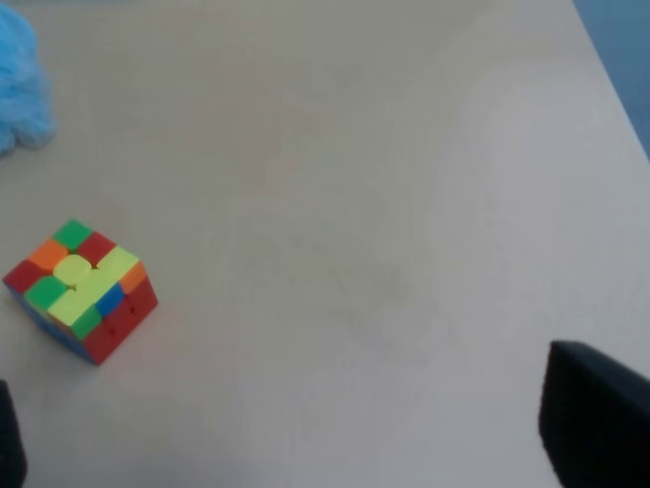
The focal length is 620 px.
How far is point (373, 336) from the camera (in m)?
0.399
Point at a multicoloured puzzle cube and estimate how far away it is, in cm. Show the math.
Position in the image: (82, 287)
Opposite edges: (42, 246), (129, 333)
Apparent span = √((129 - 42)² + (333 - 246)²) = 123 px
Real span ≈ 7.3 cm
Depth = focal length · real span / apparent span = 620 · 7.3 / 123 = 36.8 cm
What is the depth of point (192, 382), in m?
0.379
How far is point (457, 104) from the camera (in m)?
0.522
